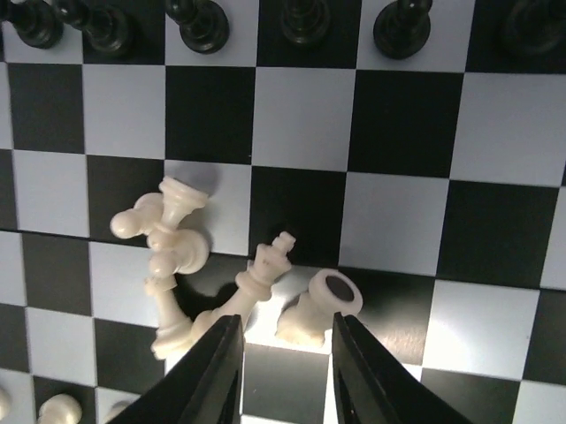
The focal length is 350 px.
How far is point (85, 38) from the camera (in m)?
0.119
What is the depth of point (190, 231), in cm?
11.9
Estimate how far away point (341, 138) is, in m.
0.110
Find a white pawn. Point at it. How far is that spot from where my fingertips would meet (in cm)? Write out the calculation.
Where the fingertips would meet: at (287, 336), depth ≈ 9.5 cm
White pawn: at (62, 410), depth ≈ 14.2 cm
Ahead = object depth - fingertip depth = 14.2 - 9.5 = 4.7 cm
Right of the fingertips ≈ -9.3 cm
Down from the fingertips ≈ 4.8 cm
Total distance = √(ahead² + right² + down²) = √(4.7² + (-9.3)² + 4.8²) = 11.5 cm
